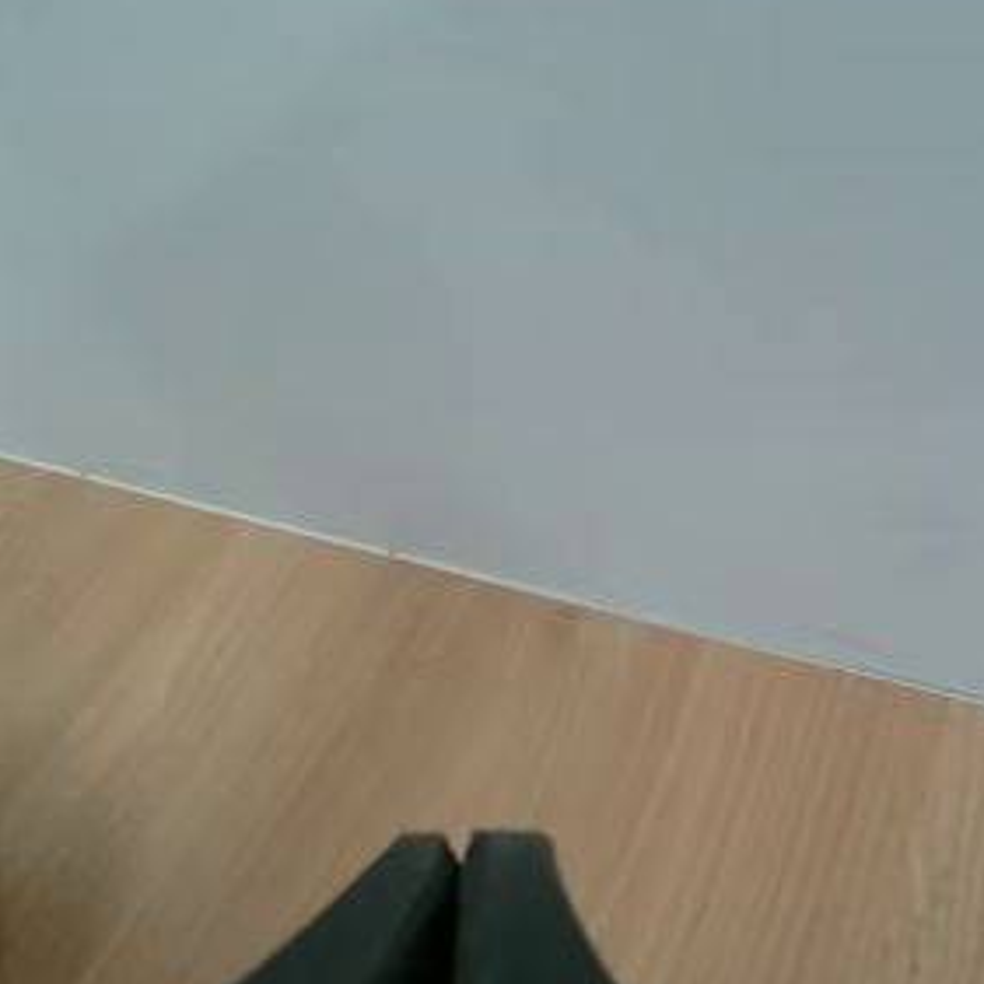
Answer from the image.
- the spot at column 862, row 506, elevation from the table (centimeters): 7.3
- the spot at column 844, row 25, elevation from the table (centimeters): 21.6
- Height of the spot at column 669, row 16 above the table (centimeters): 21.3
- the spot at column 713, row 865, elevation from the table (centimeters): 0.0
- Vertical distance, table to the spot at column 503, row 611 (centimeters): 0.0
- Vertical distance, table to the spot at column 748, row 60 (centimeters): 20.5
